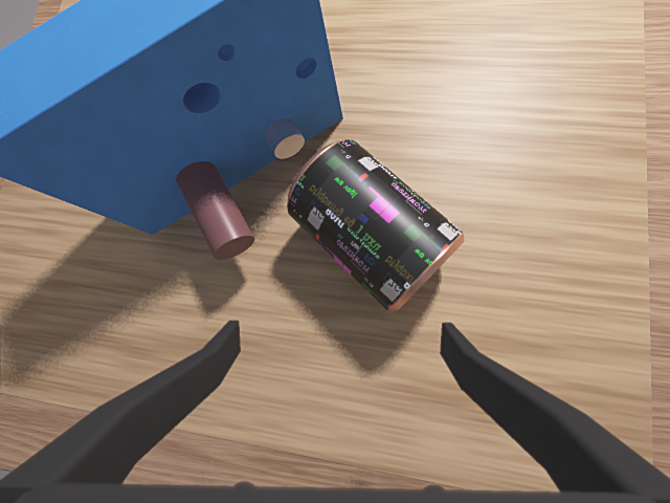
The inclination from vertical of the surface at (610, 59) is 90°.
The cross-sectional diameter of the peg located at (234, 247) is 3cm.
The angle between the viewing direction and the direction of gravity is 14°.
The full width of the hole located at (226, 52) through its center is 1cm.
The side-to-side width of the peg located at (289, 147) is 3cm.
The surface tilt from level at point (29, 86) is 0°.
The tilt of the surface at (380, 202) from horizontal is 12°.
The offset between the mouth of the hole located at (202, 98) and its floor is 2cm.
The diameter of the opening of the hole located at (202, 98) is 2cm.
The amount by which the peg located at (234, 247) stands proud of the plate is 7cm.
